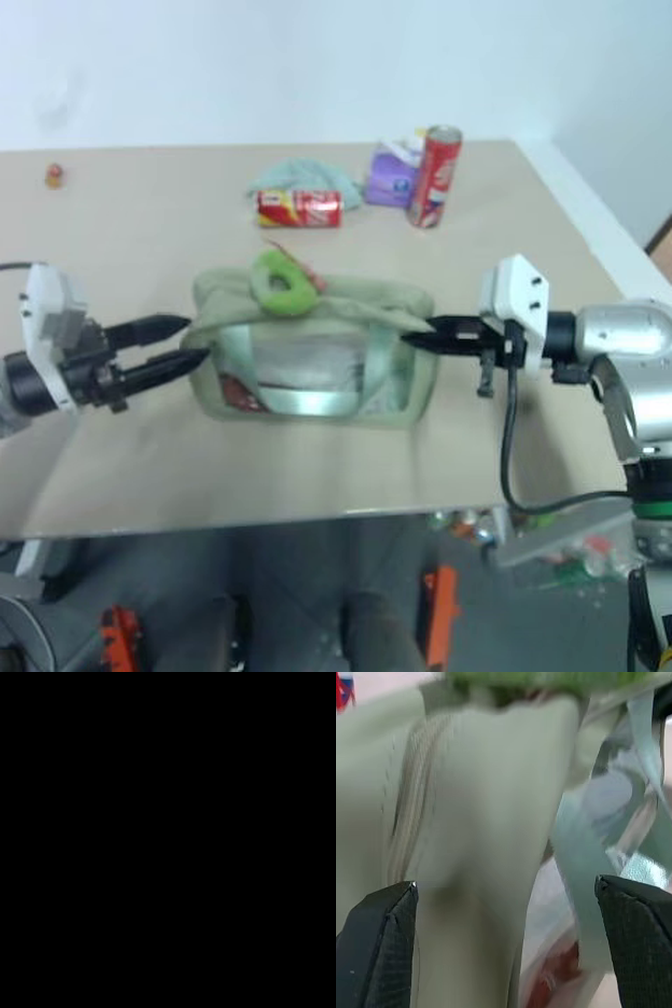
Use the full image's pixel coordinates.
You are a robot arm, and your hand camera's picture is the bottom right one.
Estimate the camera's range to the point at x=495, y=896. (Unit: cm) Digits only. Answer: 10.1
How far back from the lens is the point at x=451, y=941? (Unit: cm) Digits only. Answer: 11.0
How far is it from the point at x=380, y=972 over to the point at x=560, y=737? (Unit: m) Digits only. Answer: 0.083
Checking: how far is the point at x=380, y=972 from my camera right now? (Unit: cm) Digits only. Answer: 6.6
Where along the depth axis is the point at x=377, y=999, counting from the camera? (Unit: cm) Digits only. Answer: 6.3
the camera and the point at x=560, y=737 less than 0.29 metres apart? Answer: Yes.
